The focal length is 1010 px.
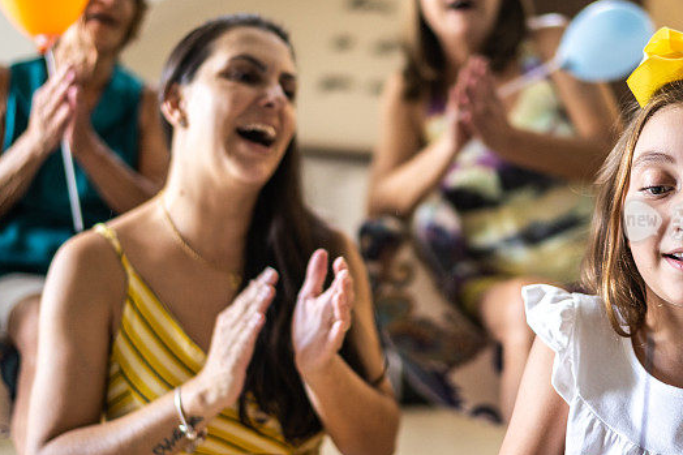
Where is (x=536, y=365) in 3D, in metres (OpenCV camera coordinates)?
(0.15, 0.10, 0.76)

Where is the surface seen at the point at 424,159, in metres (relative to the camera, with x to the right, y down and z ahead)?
(0.14, -0.12, 1.74)

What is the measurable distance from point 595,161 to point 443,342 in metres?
0.82

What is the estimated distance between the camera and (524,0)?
6.27 feet

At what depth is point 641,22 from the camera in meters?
1.64

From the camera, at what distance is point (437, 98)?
1893mm

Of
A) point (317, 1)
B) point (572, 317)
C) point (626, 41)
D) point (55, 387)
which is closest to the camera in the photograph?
point (572, 317)

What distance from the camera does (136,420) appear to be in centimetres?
92

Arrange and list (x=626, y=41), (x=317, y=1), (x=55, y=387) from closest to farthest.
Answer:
(x=55, y=387) → (x=626, y=41) → (x=317, y=1)

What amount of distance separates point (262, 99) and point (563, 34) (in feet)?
3.05

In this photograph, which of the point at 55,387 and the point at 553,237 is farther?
the point at 553,237

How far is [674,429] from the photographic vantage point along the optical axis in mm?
686

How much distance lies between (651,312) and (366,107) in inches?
103

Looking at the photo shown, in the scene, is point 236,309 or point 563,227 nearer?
point 236,309

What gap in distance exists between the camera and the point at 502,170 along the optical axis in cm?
181

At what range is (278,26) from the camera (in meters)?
1.12

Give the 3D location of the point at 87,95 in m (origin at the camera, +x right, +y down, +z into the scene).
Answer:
(-0.38, -0.20, 1.56)

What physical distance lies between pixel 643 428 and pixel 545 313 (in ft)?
0.37

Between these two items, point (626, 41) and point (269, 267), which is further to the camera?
point (626, 41)

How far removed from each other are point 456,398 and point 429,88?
0.58 meters

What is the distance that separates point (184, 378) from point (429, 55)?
3.51 feet

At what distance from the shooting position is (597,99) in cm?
165

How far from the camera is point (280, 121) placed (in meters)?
1.06
